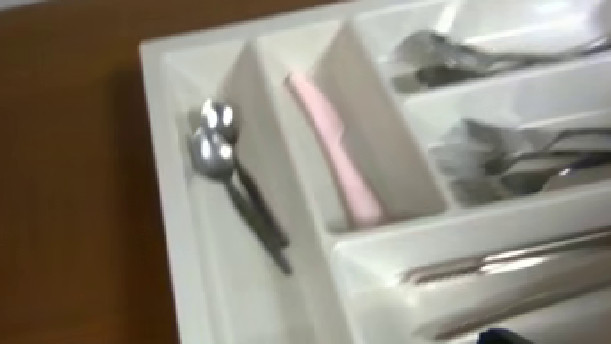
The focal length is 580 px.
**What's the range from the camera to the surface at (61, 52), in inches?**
I'd estimate 21.4 inches.

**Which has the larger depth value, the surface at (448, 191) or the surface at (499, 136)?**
The surface at (499, 136) is the farther one.

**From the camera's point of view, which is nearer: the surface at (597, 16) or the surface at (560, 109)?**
The surface at (560, 109) is nearer.

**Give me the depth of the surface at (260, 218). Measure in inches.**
16.5 inches from the camera.

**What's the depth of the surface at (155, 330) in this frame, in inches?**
It's 14.5 inches away.

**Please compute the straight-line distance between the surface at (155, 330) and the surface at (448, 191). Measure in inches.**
About 8.1 inches apart.

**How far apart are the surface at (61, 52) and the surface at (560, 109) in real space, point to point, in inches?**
About 17.4 inches apart.

